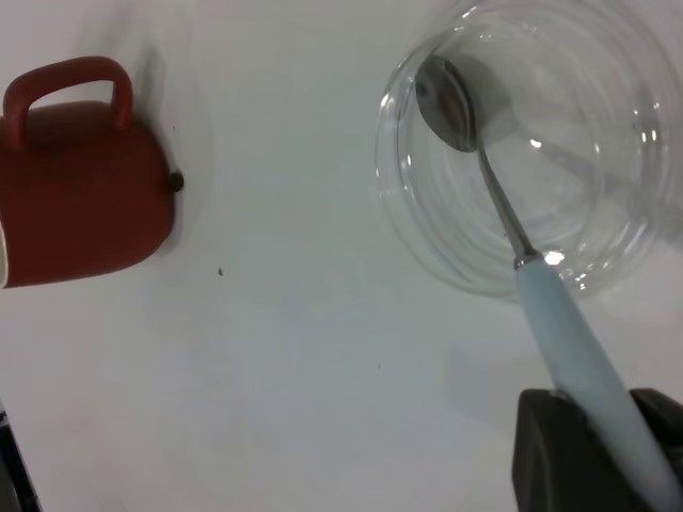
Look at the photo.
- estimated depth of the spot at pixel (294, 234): 26.8 centimeters
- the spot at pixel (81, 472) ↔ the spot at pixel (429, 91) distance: 54.3 centimeters
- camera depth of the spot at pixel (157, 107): 32.0 centimeters
